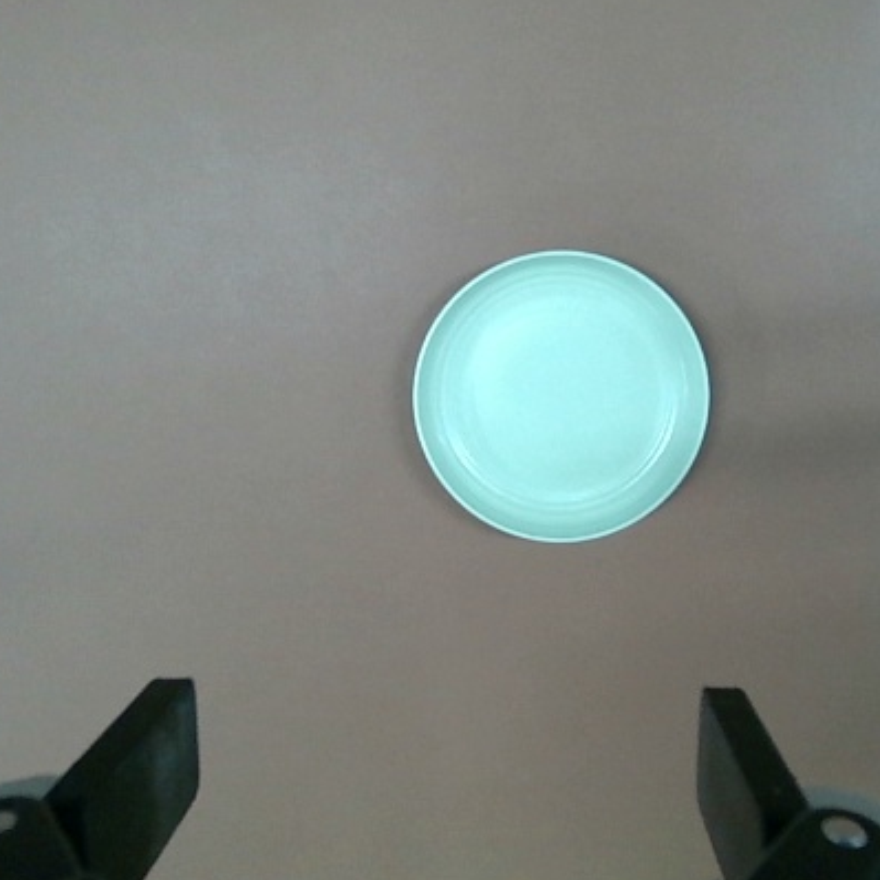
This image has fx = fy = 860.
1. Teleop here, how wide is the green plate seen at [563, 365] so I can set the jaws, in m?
Edge to edge, the green plate seen at [563, 365] spans 0.199 m.
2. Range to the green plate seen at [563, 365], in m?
The green plate seen at [563, 365] has a depth from the camera of 0.596 m.
